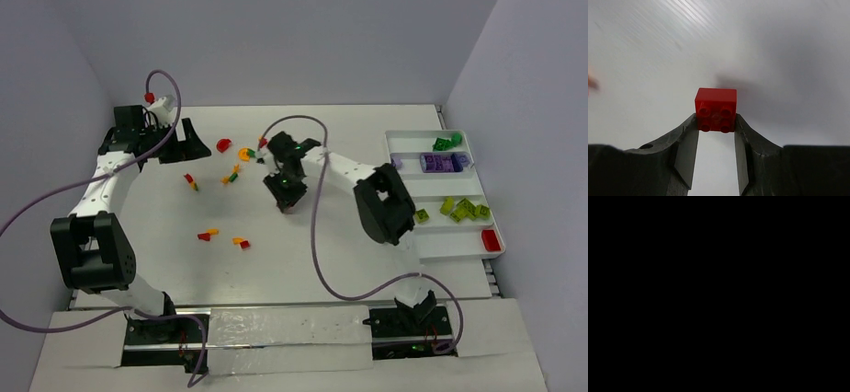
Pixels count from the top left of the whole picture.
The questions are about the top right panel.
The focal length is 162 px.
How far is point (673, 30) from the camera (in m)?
0.126
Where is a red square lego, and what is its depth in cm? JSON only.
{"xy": [715, 109], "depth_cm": 12.5}
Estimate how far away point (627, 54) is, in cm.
14.7
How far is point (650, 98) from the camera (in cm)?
17.2
